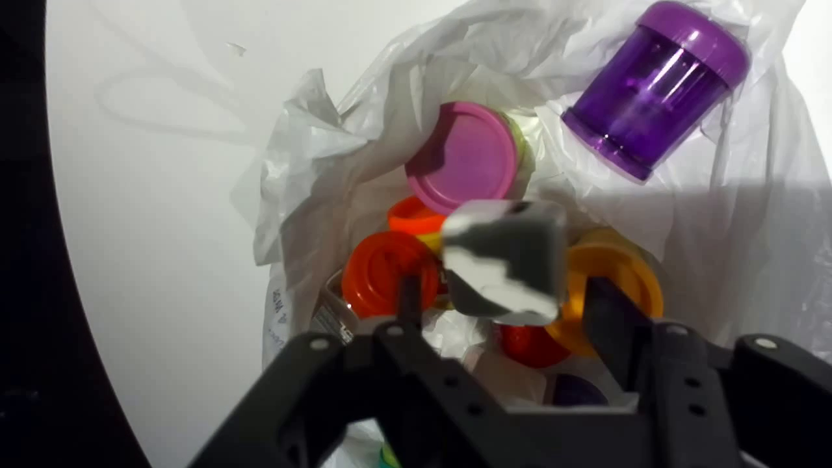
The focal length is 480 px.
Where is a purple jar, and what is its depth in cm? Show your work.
Pixel: (656, 91)
Endpoints: (614, 55), (698, 122)
Size in pixels = sqrt((698 - 614)**2 + (122 - 55)**2) = 107 px
True size ~ 4.3 cm
Depth = focal length * true size / size in pixels = 480 * 4.3 / 107 = 19.3 cm
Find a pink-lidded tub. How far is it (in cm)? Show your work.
Pixel: (465, 160)
Endpoints: (436, 212), (497, 113)
Size in pixels = sqrt((497 - 436)**2 + (212 - 113)**2) = 116 px
True size ~ 5.1 cm
Depth = focal length * true size / size in pixels = 480 * 5.1 / 116 = 21.1 cm
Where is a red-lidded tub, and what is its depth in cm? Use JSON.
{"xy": [383, 273], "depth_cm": 21.0}
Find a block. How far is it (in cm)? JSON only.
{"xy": [506, 260], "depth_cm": 16.6}
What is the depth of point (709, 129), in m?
0.214
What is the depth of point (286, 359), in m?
0.109
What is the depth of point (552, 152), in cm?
23.6
